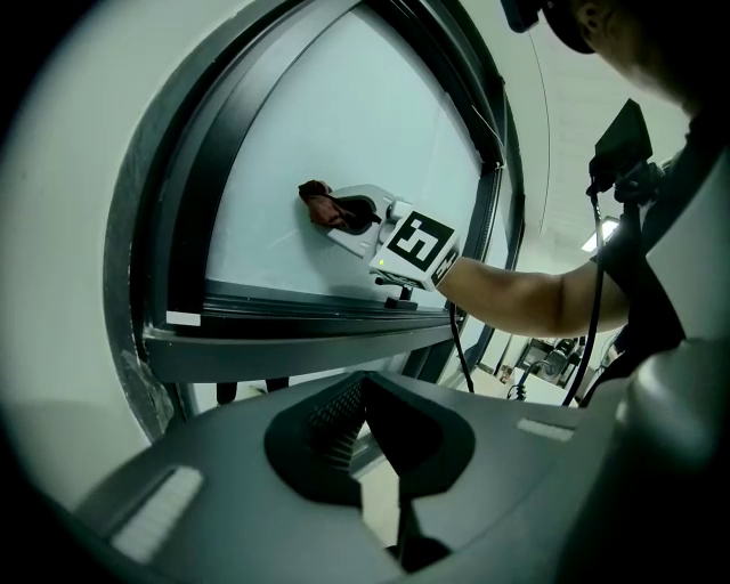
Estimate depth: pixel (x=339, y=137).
~9.5 inches.
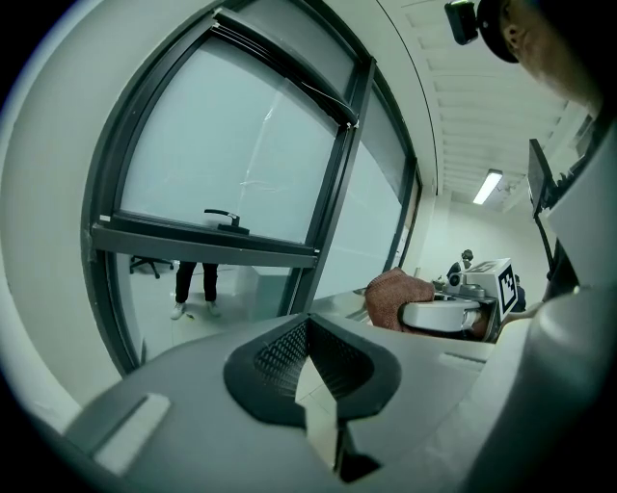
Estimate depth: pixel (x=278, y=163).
~22.7 inches.
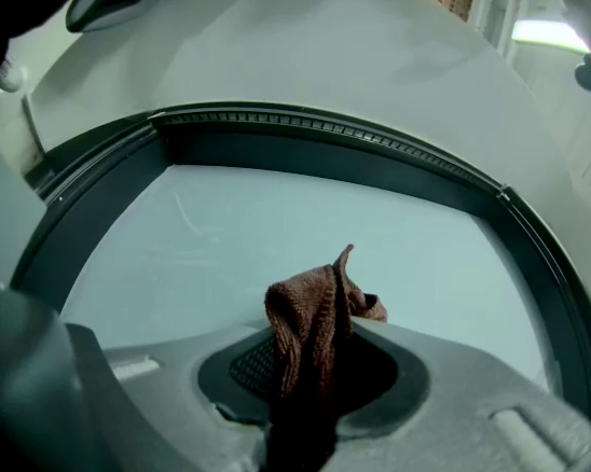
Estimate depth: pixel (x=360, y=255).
~6.3 inches.
